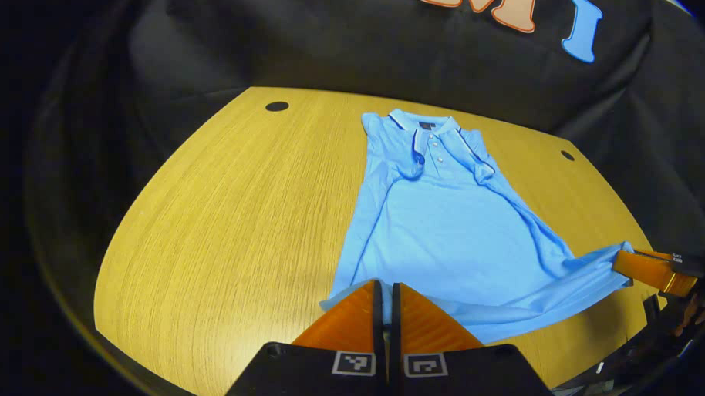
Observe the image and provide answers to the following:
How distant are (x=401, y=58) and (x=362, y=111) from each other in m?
0.18

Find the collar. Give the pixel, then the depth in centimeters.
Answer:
(430,129), 48.4 centimeters

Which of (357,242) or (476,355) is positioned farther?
(357,242)

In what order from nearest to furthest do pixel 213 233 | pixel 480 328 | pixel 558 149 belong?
pixel 480 328, pixel 213 233, pixel 558 149

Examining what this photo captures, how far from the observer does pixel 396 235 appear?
0.28 meters

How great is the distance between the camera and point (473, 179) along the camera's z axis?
0.36 m

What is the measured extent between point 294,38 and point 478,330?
2.229 feet

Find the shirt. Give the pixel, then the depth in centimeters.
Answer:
(438, 237), 27.5 centimeters

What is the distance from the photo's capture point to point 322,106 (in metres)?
0.52

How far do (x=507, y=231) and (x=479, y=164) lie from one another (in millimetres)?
148

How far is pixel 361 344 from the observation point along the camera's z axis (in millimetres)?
81

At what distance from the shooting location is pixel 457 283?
23.0 cm

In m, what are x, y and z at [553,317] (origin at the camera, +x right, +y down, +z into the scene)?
(0.212, 0.157, 0.173)

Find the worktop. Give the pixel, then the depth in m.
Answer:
[222,214], 0.277 m

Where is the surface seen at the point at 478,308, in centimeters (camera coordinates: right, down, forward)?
(11.6, 12.4, 19.3)

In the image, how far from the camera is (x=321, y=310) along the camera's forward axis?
0.21 m

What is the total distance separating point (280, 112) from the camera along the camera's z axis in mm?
487

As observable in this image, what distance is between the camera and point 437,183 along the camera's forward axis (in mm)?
346

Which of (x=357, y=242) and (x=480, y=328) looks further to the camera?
(x=357, y=242)

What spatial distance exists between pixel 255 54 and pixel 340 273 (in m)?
0.60
